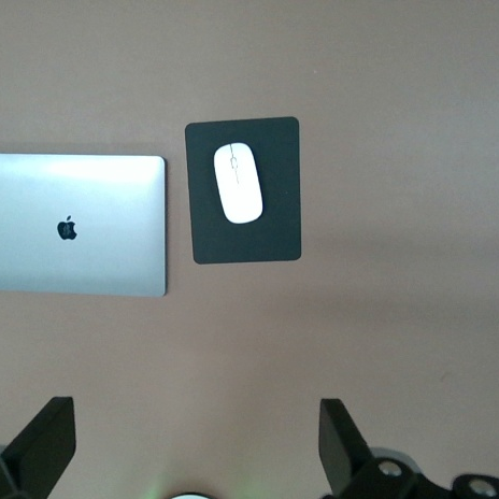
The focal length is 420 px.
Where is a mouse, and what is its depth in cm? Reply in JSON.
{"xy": [238, 183], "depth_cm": 59.1}
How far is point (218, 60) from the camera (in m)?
0.583
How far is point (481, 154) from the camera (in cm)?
59.0
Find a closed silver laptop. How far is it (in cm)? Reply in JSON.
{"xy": [69, 225], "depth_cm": 63.4}
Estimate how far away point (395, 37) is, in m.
0.565
